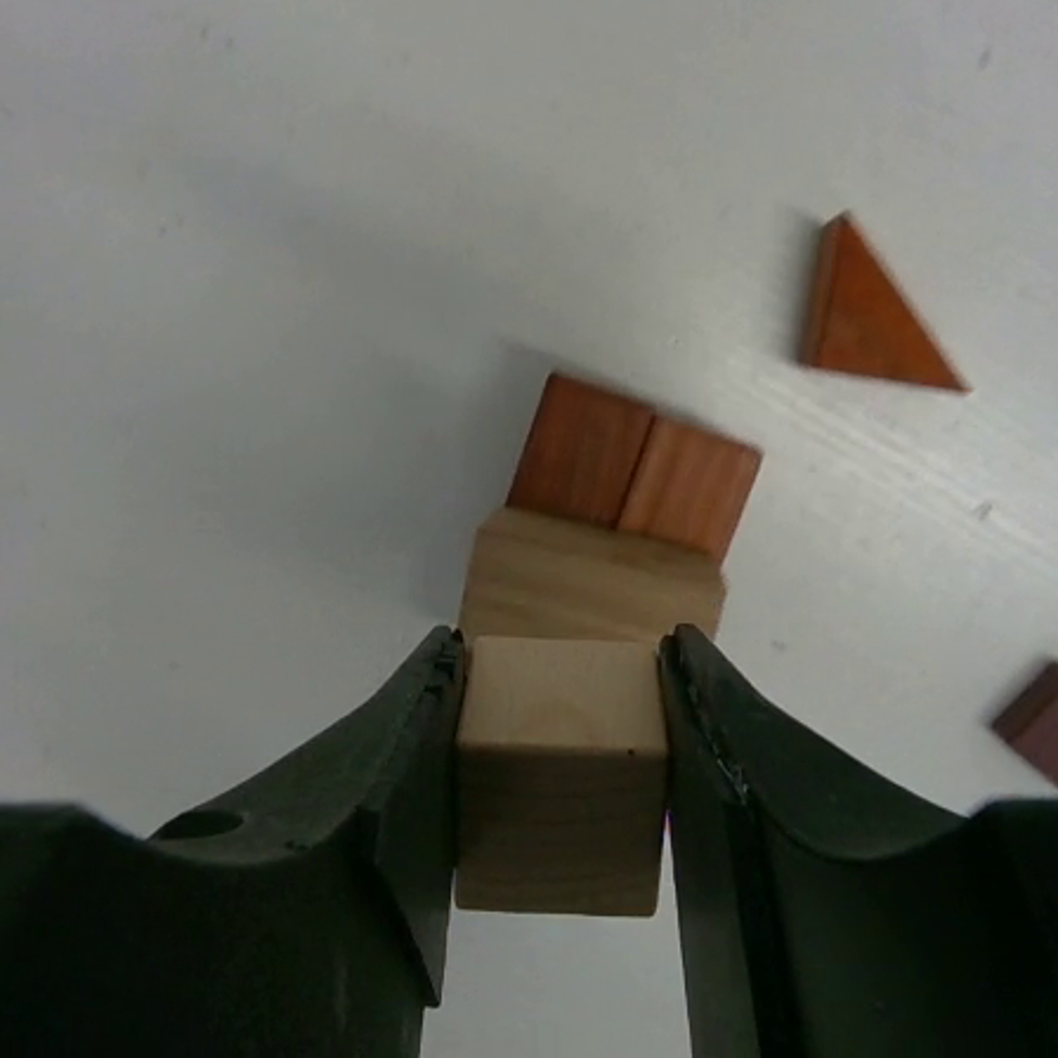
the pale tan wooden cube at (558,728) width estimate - 2.7 cm
